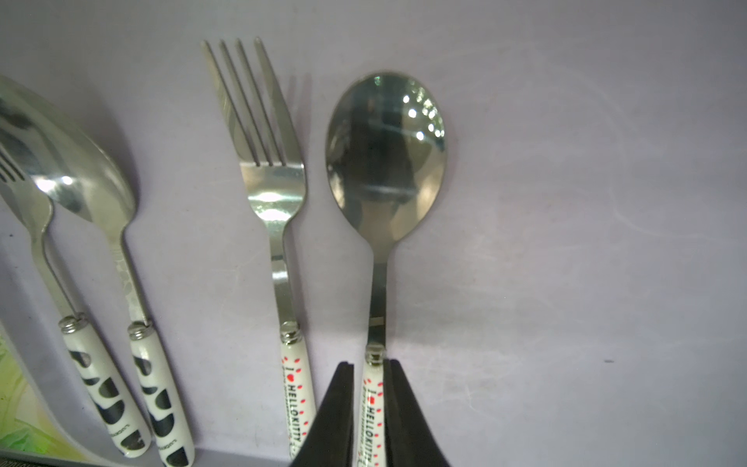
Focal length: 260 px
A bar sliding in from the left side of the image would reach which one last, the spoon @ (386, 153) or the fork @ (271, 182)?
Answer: the spoon
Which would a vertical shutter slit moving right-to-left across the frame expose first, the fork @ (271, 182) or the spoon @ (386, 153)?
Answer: the spoon
